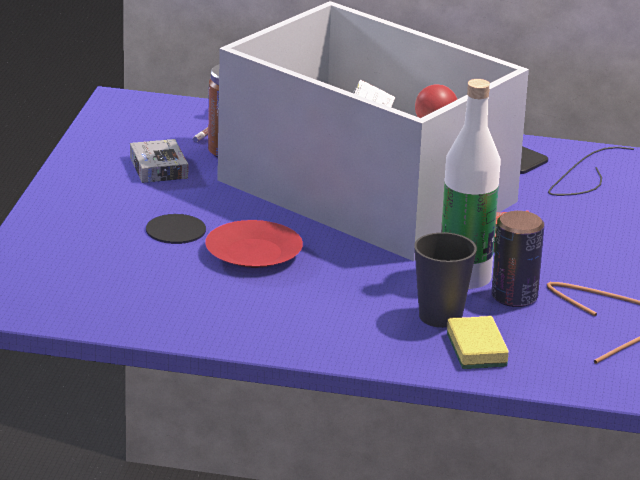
Prompt: Please estimate how far pixel (369, 341) lies from pixel (484, 77). [feet] Number only.
Response: 1.8

Prompt: distance camera the bottle at (473, 183)
[feet] Number only.
Response: 10.5

Prompt: Say the depth of pixel (484, 77). [feet] Number only.
Response: 11.4

Prompt: Please report the distance between the lens and the plate at (254, 243). [feet] Number only.
Response: 11.0

